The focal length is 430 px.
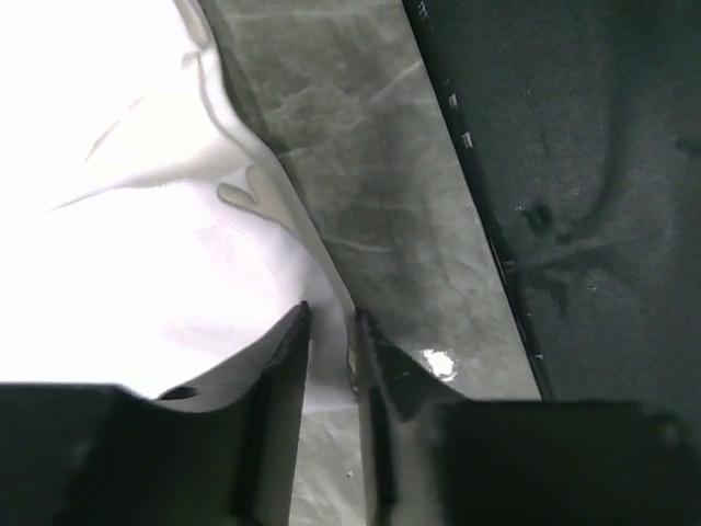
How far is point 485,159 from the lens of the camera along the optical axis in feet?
0.41

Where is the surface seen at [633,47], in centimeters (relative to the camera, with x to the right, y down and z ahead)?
(7.2, -5.5, 10.7)

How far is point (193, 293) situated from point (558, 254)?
0.12 meters

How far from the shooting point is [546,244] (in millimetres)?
129

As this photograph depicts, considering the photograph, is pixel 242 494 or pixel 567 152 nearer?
pixel 242 494

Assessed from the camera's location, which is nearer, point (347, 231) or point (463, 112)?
point (463, 112)

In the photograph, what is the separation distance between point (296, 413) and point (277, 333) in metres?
0.02

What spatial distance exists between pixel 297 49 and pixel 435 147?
52 mm

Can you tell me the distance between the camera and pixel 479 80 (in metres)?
0.12

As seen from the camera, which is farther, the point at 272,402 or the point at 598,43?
the point at 598,43

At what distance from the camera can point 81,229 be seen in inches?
6.33

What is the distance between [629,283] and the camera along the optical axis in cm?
12.5

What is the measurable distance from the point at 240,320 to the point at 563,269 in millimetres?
109

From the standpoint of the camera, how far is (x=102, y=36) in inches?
5.53

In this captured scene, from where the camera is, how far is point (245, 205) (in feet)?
0.45

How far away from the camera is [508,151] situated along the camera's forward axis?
123mm

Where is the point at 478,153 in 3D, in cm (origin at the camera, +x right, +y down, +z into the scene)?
(3.8, -3.3, 12.6)

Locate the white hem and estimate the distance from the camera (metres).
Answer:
(141, 219), 0.150 metres
